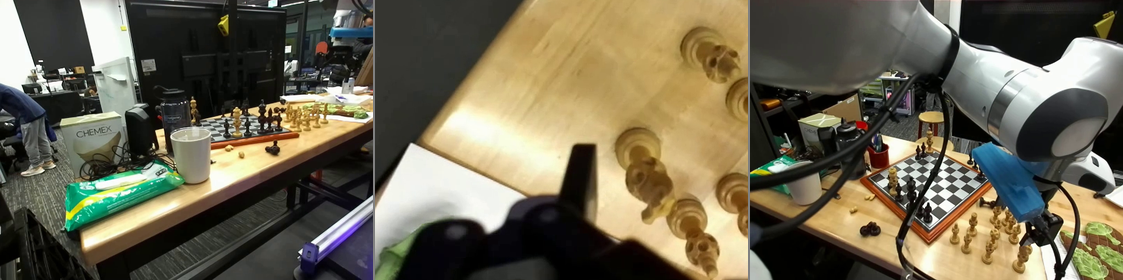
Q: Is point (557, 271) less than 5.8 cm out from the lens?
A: no
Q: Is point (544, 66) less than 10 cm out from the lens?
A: no
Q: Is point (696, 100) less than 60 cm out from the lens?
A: yes
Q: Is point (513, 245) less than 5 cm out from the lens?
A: no
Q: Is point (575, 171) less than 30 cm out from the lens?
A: yes
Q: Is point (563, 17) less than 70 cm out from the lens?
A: yes
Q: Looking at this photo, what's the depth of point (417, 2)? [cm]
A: approximately 131.5 cm
